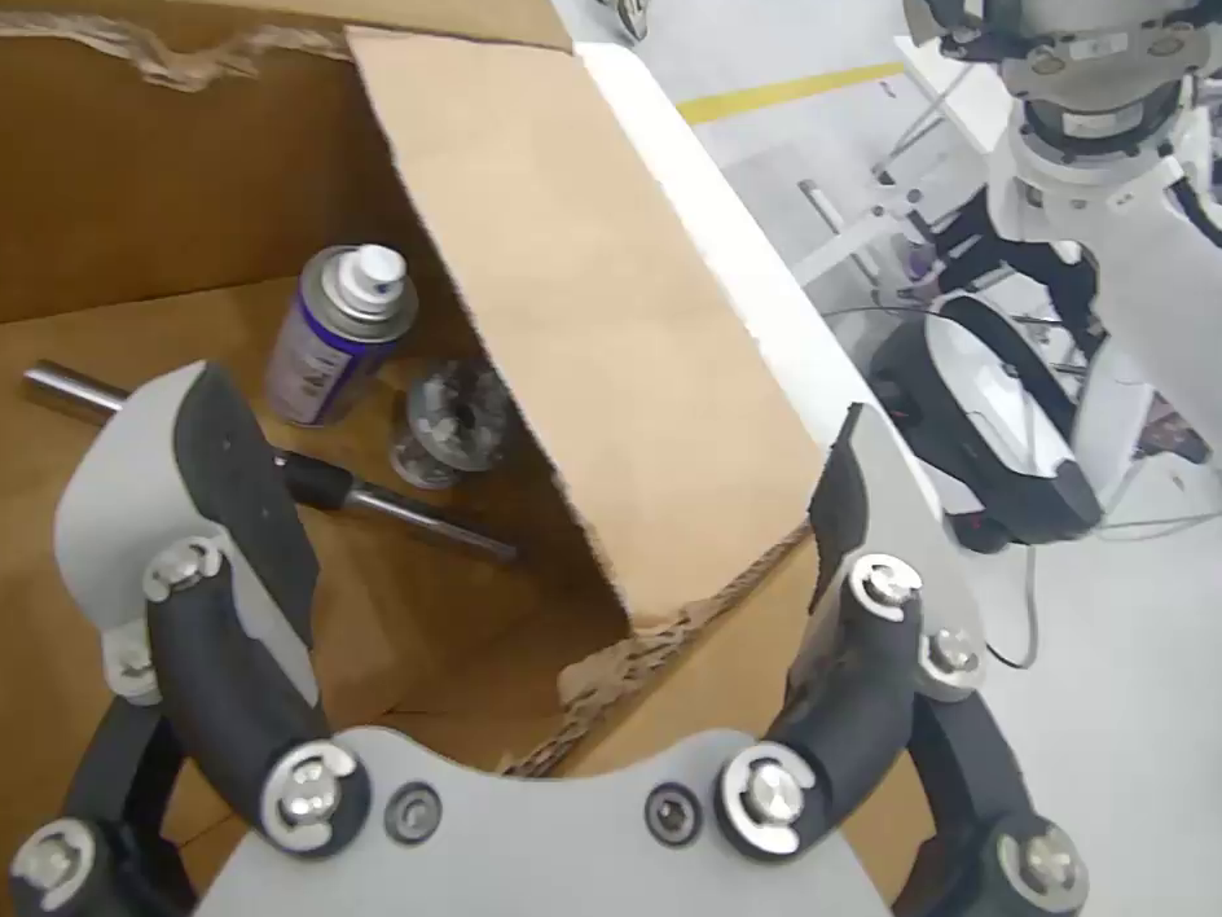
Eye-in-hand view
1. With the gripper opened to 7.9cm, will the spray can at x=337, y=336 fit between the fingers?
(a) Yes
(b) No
a
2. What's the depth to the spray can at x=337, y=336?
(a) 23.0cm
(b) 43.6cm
a
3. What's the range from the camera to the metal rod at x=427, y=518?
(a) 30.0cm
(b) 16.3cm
a
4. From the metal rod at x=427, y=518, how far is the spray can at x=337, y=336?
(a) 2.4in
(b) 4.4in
b
